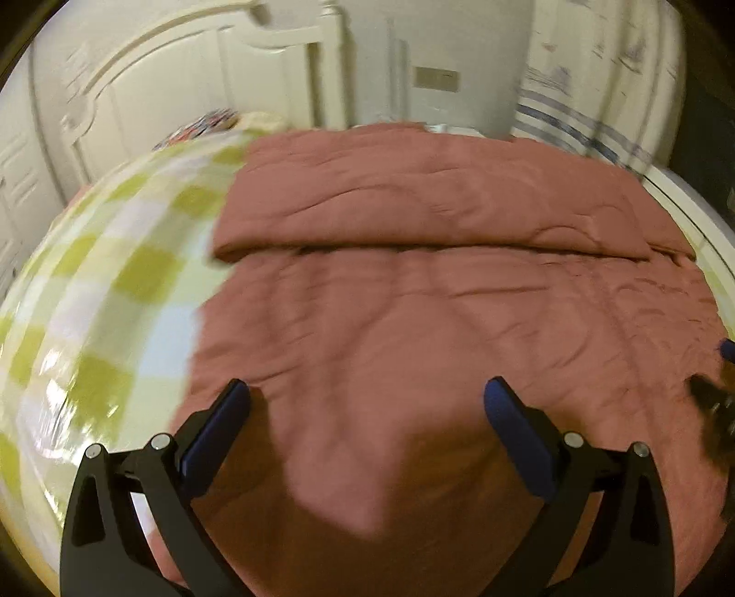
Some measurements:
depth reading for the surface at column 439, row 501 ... 7.9 centimeters.
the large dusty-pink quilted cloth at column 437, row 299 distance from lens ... 13.7 centimeters.
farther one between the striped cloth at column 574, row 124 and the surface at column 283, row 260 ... The striped cloth at column 574, row 124.
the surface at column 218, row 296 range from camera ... 14.1 centimeters.
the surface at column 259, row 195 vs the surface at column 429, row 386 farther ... The surface at column 259, row 195.
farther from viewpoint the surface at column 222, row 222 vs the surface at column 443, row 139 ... The surface at column 443, row 139.
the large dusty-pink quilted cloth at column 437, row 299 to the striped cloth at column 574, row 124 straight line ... 87.4 centimeters.
